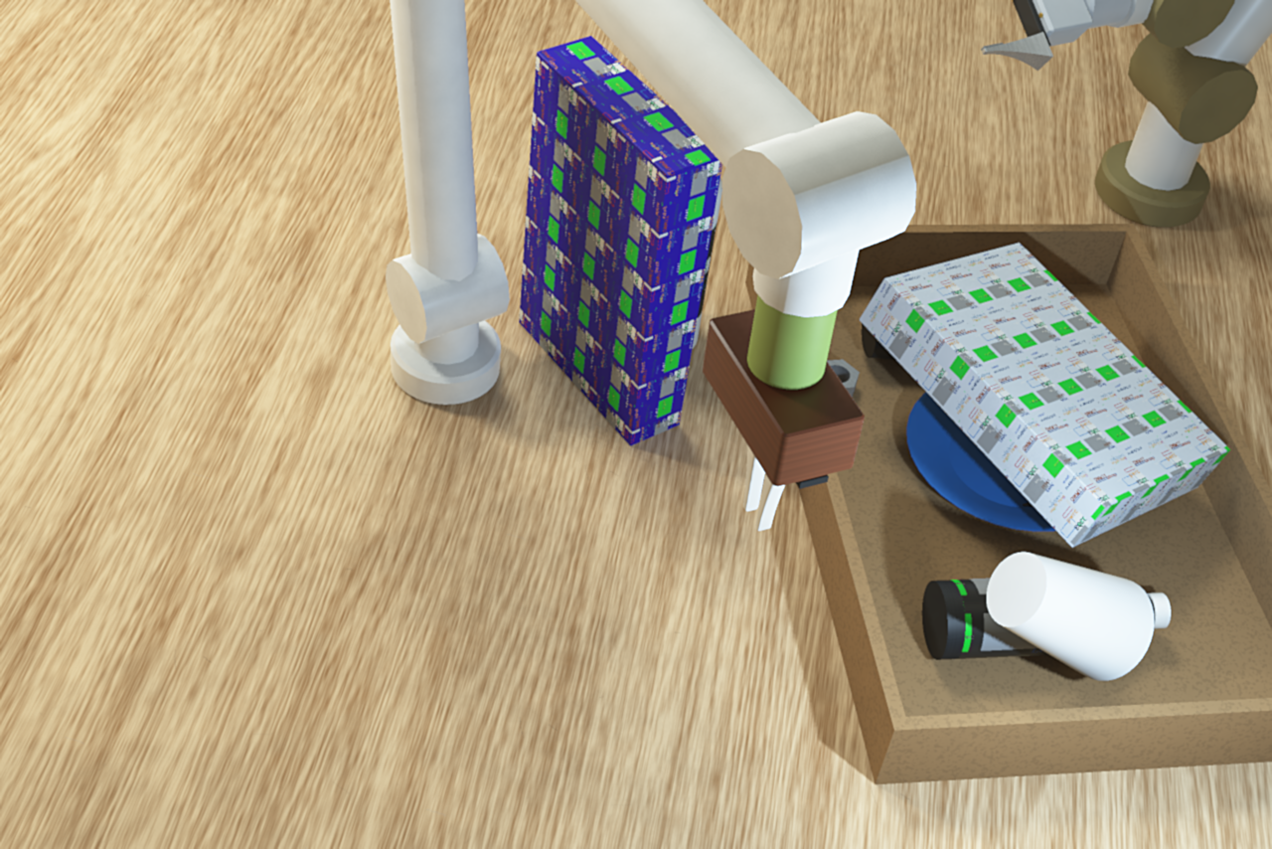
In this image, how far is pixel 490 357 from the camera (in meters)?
1.588

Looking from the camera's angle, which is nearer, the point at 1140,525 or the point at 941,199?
the point at 1140,525

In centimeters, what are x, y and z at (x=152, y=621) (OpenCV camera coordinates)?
(-39.2, 16.0, 138.3)

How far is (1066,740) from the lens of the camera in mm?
1329

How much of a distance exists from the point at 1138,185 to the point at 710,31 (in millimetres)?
974

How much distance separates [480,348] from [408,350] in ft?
0.218

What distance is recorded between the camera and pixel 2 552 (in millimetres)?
1418

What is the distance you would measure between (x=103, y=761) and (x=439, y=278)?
49.6 centimetres

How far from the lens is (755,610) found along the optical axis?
1452 mm

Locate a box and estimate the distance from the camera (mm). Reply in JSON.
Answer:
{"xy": [614, 236], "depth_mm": 1457}

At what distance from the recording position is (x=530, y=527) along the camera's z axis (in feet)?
4.898

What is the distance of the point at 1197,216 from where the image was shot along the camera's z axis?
191.0cm

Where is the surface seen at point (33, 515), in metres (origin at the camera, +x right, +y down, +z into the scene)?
(-0.512, 0.077, 1.448)

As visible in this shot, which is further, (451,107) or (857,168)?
(451,107)

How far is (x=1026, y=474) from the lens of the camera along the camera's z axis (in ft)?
4.753

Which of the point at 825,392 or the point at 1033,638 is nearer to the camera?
the point at 825,392

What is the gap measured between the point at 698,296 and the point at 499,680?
1.224ft

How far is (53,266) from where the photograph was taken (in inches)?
65.66
